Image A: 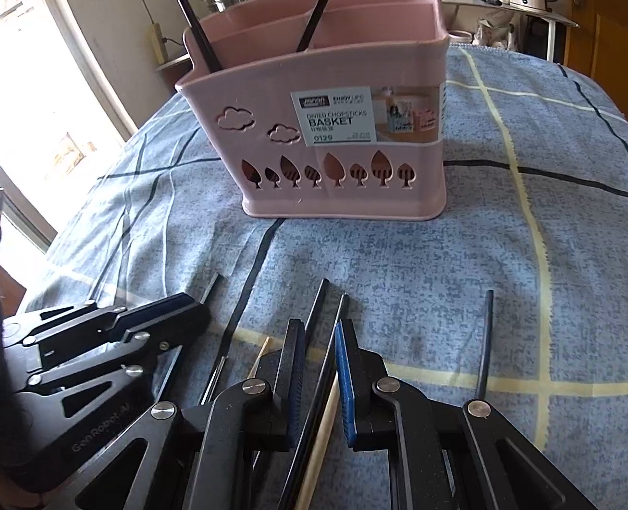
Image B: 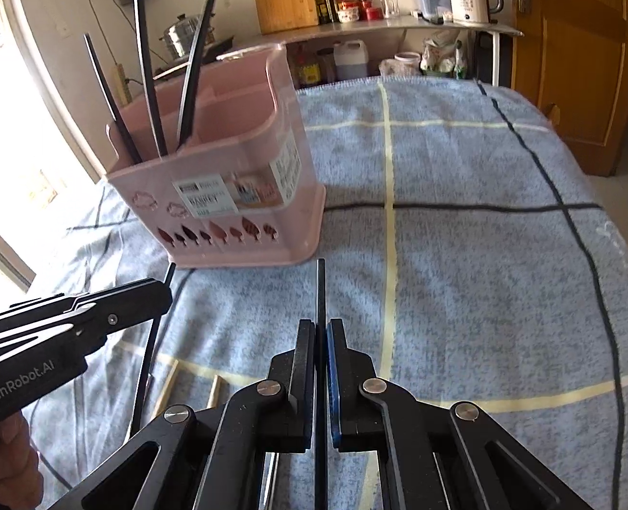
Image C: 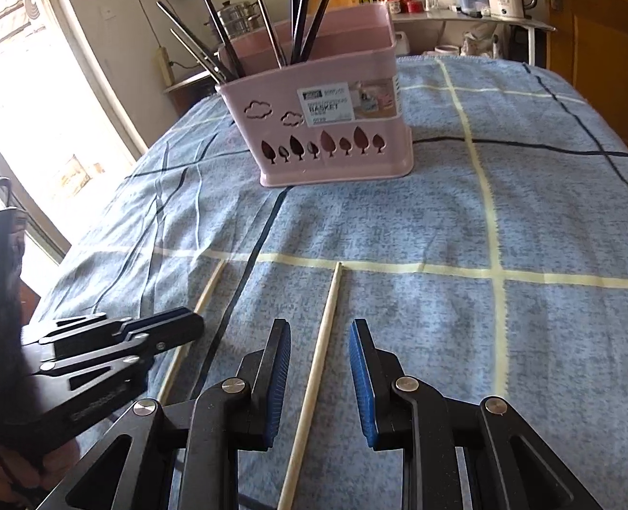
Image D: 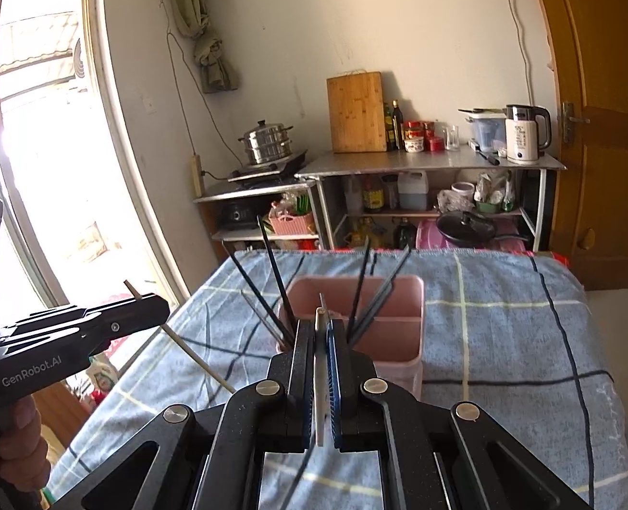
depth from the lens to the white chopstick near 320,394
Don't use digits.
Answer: eleven centimetres
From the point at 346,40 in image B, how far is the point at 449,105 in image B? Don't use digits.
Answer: one hundred sixteen centimetres
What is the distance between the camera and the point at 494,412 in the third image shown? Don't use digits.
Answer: six centimetres
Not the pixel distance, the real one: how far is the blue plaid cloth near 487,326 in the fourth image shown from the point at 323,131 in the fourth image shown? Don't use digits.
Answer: one hundred forty-nine centimetres
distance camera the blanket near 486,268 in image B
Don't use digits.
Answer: eighteen centimetres
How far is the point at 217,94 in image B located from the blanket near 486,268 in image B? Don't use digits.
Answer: twenty-four centimetres
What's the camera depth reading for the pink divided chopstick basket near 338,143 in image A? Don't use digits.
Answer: fifteen centimetres
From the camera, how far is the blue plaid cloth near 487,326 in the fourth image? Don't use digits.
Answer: thirty-seven centimetres
